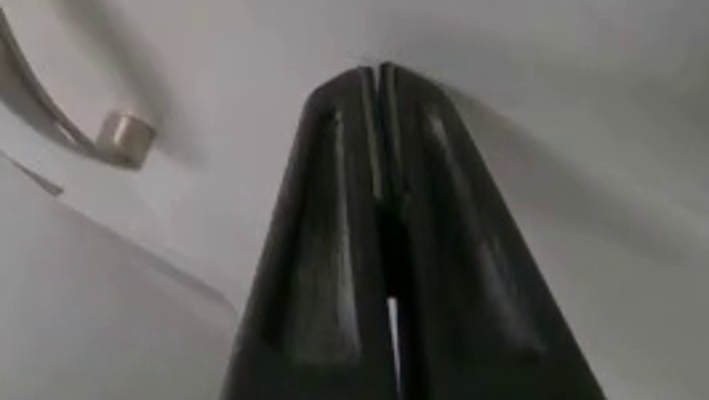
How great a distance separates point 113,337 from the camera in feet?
3.122

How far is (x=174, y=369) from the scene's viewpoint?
93.7 cm

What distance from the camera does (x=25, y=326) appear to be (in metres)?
0.965

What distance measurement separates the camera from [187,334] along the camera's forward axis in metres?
0.943

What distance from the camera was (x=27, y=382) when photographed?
3.101ft
